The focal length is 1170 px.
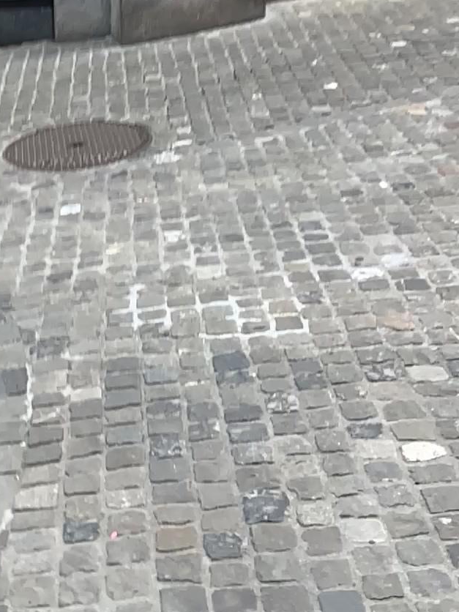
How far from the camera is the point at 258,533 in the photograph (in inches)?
102

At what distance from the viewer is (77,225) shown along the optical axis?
175 inches

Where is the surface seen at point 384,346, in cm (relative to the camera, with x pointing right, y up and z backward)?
(43, -11, -334)

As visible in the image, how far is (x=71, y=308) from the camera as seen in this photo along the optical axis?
375 cm

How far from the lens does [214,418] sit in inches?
120

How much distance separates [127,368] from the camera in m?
3.34

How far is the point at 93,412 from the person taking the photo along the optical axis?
3.12 metres

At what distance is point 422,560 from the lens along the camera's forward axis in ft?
8.11

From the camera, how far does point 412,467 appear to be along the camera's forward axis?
2.78 m

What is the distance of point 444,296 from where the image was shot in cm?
362
